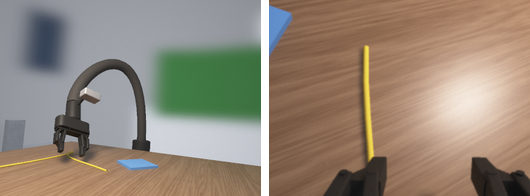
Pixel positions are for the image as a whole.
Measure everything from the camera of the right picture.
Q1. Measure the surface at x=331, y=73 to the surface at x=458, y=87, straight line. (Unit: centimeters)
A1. 11 centimeters

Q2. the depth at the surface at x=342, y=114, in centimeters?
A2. 18 centimeters

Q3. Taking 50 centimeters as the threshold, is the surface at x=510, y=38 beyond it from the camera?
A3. No

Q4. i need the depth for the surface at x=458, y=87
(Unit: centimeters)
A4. 22 centimeters

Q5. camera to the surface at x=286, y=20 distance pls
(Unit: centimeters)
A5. 20 centimeters

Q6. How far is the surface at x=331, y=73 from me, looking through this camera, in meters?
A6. 0.20 meters

